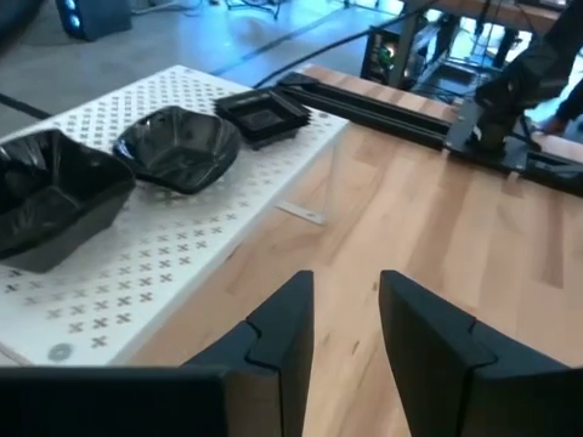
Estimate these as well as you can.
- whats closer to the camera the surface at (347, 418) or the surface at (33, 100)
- The surface at (347, 418)
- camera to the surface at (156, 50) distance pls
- About 2.935 m
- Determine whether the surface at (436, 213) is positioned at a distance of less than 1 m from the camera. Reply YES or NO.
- YES
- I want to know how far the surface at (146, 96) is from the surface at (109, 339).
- About 0.272 m
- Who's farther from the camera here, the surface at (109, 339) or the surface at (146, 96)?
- The surface at (146, 96)
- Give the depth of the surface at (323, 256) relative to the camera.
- About 0.439 m
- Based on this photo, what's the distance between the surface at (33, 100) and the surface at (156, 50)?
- About 0.998 m
